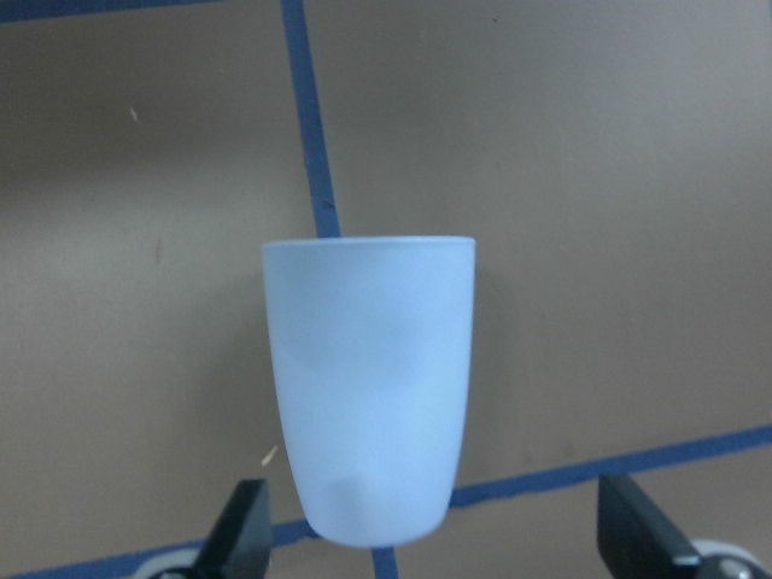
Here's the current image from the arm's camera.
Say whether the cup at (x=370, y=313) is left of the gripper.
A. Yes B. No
A
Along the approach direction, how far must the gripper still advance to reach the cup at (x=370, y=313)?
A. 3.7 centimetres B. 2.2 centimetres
B
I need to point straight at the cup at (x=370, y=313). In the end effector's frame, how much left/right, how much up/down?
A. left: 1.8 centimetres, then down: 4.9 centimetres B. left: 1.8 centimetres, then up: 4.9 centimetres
B
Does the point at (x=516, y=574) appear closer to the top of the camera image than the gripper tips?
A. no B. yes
A
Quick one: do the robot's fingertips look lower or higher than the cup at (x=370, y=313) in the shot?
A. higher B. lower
B
